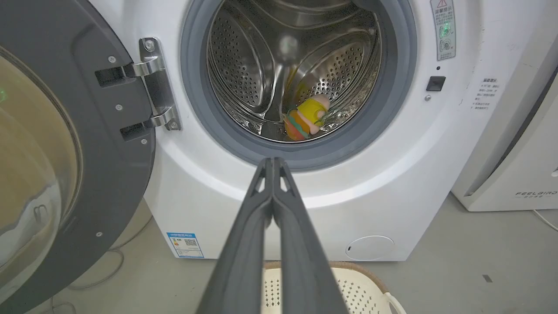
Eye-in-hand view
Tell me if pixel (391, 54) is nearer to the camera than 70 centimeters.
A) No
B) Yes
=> B) Yes
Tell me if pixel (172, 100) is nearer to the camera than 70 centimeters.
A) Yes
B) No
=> A) Yes
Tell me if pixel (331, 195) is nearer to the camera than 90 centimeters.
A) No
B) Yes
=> B) Yes
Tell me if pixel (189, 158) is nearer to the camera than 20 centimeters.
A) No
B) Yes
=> A) No
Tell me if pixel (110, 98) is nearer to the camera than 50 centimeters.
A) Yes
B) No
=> A) Yes
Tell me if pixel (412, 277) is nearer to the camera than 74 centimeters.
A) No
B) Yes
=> B) Yes
